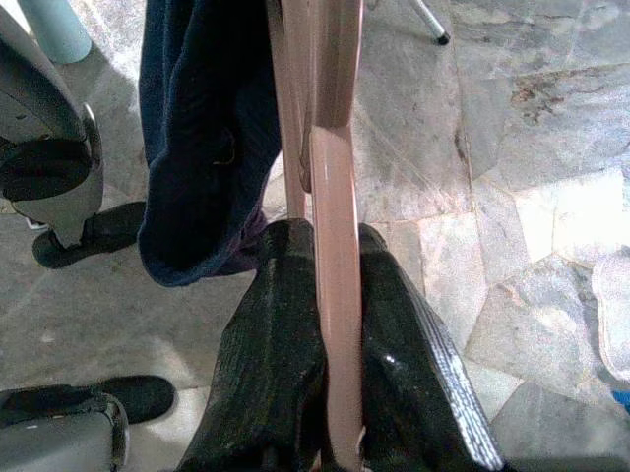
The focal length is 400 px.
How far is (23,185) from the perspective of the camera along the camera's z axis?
334 millimetres

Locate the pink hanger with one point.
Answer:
(331, 198)

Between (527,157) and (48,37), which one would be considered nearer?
(48,37)

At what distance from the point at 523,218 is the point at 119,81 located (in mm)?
933

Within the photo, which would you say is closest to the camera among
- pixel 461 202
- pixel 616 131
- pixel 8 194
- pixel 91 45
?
pixel 8 194

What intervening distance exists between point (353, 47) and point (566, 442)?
40.64 inches

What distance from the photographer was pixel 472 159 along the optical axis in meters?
0.952

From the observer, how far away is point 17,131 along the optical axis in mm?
295

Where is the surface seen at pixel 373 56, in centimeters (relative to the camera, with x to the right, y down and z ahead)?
(14.0, -42.8, 95.8)

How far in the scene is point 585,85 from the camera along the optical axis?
44.84 inches

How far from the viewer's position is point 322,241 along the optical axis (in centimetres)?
6.4

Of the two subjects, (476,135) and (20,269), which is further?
(476,135)

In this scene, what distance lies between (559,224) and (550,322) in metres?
0.247

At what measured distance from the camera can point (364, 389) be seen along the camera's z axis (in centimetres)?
6.1

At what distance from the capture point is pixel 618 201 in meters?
1.046

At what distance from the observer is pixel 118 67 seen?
30.17 inches

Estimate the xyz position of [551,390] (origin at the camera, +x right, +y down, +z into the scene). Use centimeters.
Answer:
(50.5, 34.0, 84.4)

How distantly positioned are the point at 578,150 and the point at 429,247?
562 millimetres

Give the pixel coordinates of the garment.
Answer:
[202,147]
